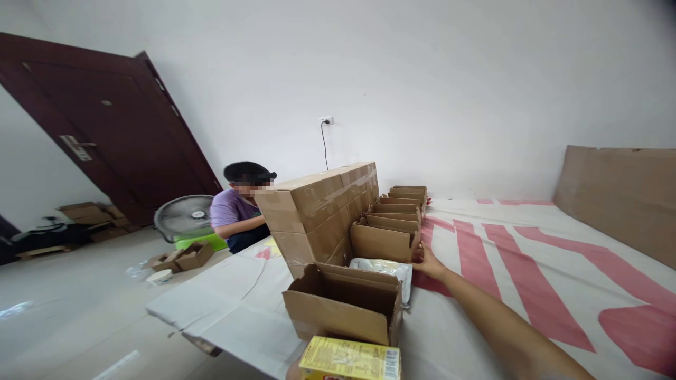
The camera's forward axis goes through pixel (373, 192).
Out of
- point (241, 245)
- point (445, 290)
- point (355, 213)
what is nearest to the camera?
point (445, 290)

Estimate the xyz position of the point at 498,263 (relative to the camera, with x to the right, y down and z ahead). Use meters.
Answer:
(0.419, 0.314, 0.553)

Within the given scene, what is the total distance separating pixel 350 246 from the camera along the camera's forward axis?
60.5 centimetres

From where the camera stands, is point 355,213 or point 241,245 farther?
point 241,245

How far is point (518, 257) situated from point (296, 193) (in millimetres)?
762

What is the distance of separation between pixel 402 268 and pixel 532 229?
2.283ft

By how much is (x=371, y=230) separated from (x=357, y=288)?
19.7 centimetres

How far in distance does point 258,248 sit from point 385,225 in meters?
0.667

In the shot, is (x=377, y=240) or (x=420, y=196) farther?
(x=420, y=196)

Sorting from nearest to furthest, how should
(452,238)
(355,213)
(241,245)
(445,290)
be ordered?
(445,290) → (355,213) → (452,238) → (241,245)

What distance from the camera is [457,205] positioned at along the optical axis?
108.6 centimetres

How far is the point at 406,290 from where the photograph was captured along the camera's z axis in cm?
44.1

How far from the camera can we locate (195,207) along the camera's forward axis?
1702 mm

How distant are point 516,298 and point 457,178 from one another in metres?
1.098

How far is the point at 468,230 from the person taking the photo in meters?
0.775

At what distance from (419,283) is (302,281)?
347mm

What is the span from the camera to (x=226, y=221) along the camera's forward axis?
0.904m

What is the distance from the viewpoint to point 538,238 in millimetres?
679

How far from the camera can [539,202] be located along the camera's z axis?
1.061 m

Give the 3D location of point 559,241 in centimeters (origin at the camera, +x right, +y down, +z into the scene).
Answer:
(73.3, 25.5, 64.7)

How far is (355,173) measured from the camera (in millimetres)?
632

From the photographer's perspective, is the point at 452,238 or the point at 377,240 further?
the point at 452,238

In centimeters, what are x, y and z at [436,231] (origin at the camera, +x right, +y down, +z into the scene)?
(30.3, 24.4, 78.6)
